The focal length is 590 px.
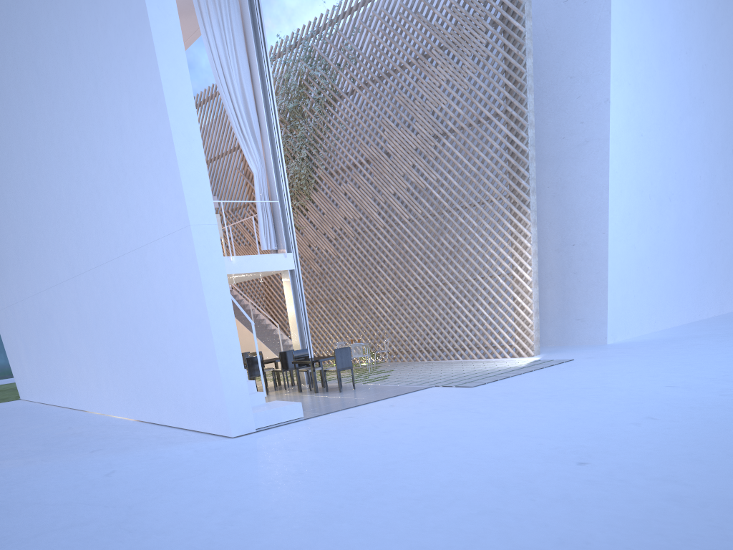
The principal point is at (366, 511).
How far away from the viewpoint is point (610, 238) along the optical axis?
661 cm

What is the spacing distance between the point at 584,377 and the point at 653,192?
381 centimetres

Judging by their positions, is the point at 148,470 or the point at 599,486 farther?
the point at 148,470

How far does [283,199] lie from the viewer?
6150 mm

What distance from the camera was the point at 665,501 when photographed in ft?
6.78

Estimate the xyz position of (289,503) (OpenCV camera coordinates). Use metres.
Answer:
(-0.34, -0.04, 2.58)

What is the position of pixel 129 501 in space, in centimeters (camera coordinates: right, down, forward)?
(-118, -5, 294)

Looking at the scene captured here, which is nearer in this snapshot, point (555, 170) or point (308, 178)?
point (555, 170)

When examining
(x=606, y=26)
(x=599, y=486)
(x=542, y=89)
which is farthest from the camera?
(x=542, y=89)

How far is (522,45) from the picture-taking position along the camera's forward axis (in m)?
5.68

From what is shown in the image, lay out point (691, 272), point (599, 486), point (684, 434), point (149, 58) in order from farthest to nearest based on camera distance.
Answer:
point (691, 272) > point (149, 58) > point (684, 434) > point (599, 486)

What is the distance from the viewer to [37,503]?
3122 mm

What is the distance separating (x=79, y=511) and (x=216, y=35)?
5.19 meters

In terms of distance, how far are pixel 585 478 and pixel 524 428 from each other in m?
1.03

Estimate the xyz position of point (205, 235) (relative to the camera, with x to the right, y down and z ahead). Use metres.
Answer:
(-1.04, -1.79, 3.82)

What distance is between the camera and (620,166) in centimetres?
650

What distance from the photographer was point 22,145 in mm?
5811

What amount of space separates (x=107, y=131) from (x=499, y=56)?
5064 mm

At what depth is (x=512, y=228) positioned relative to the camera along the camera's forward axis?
249 inches

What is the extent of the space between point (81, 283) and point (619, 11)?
6061mm

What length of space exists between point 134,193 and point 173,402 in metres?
1.51

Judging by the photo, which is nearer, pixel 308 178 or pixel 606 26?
pixel 606 26

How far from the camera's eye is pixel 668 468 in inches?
94.7
